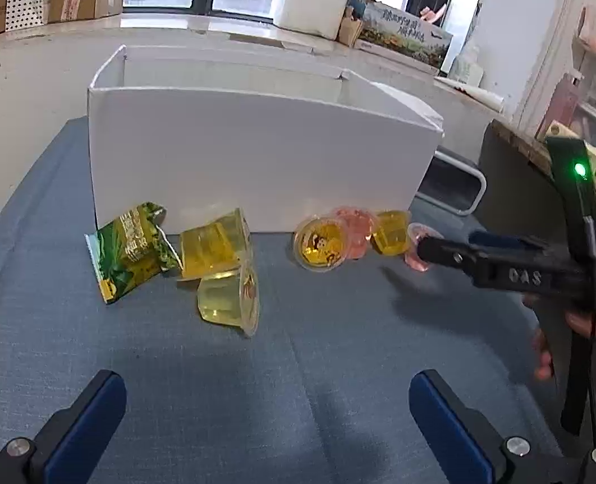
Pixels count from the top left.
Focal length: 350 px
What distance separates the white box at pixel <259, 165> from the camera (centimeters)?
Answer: 24.7 cm
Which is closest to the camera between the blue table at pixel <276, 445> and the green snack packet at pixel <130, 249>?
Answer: the blue table
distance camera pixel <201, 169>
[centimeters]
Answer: 23.3 cm
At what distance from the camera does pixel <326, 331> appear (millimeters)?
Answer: 228 mm
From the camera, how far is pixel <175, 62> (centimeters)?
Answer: 34.3 cm
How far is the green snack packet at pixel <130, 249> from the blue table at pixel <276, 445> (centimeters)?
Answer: 14.7 cm
